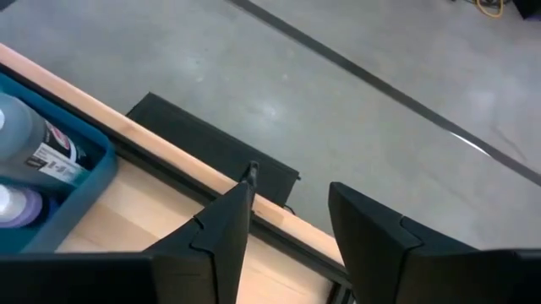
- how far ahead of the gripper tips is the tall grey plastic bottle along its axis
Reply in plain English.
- Still 3.4 inches.
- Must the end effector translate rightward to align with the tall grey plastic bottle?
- nope
